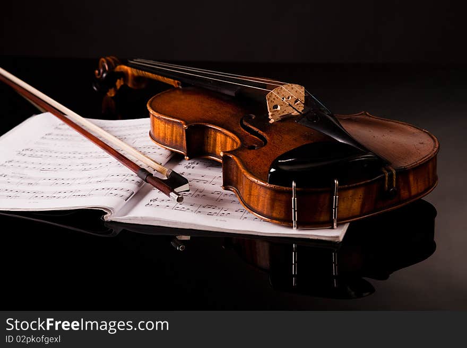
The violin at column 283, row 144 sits 94.7 cm from the camera.
